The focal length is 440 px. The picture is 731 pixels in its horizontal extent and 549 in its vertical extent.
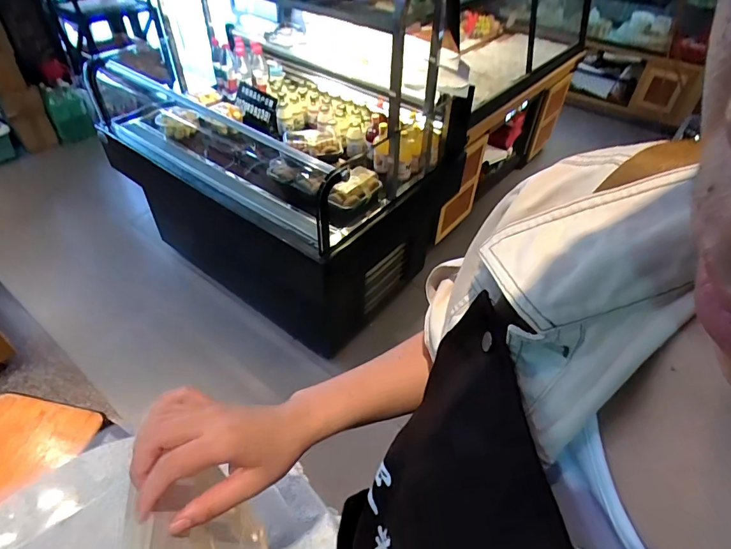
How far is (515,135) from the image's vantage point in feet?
8.383

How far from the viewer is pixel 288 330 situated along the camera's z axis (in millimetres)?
1648

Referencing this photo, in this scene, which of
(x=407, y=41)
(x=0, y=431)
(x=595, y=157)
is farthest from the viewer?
(x=407, y=41)

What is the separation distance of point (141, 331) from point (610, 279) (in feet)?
6.958

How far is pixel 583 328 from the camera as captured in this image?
19.9 cm

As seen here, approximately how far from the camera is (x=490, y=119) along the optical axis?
2.054 metres

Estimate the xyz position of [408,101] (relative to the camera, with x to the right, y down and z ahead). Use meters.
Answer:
(0.141, -0.564, 1.432)

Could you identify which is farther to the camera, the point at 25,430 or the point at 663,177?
the point at 25,430

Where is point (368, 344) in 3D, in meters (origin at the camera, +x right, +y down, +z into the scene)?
(0.012, 0.296, 1.856)

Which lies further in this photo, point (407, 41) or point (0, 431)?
point (407, 41)

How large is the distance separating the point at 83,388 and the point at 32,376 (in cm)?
24.2

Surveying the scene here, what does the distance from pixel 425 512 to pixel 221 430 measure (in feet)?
0.541

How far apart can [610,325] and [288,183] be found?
1300 mm

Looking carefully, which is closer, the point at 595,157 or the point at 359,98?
the point at 595,157

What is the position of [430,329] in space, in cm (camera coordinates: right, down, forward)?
(6.2, 5.2, 41.2)

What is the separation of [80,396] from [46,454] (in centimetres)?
63.1

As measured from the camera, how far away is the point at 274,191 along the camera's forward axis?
145.0 centimetres

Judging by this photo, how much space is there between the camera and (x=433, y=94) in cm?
140.3

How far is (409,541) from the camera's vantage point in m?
0.275

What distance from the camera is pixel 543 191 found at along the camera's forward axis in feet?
0.866

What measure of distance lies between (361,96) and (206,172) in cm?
66.1

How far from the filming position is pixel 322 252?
1222 mm

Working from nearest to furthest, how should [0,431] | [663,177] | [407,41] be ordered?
[663,177]
[0,431]
[407,41]
